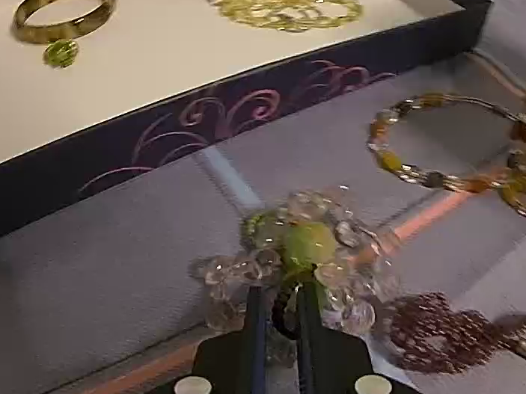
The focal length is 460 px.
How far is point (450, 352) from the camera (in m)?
0.129
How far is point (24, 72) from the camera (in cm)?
20.0
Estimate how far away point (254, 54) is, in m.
0.220
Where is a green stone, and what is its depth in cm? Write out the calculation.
Position in the image: (310, 245)
Opposite edges: (282, 249), (336, 242)
Size in the image = sqrt((336 - 282)**2 + (249 - 242)**2) = 54 px
Actual size ~ 1.8 cm
Distance from the camera = focal length * actual size / size in the image = 460 * 1.8 / 54 = 15.3 cm
